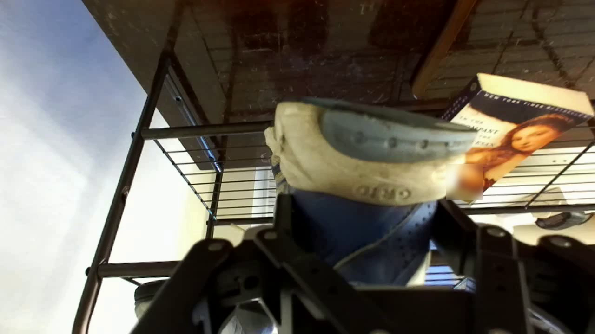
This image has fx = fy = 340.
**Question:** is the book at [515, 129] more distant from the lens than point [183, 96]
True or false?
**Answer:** false

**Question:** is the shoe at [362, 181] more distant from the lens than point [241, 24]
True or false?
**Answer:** false

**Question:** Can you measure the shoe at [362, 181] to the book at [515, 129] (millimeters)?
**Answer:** about 328 millimeters

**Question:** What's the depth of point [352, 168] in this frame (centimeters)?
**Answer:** about 13.5 centimeters

